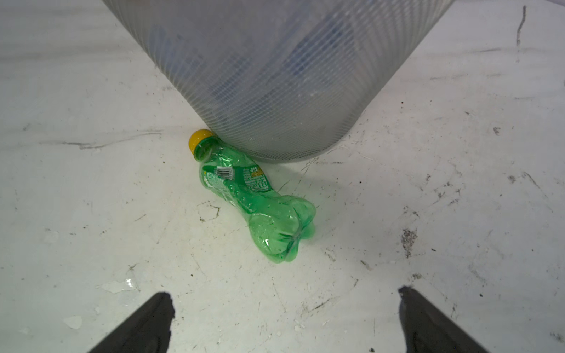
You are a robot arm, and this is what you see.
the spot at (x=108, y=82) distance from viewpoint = 0.298 metres
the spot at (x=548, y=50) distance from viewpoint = 0.311 metres
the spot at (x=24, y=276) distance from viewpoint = 0.246 metres
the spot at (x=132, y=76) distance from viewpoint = 0.300 metres
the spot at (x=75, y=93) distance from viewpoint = 0.294 metres
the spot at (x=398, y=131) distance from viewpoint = 0.284 metres
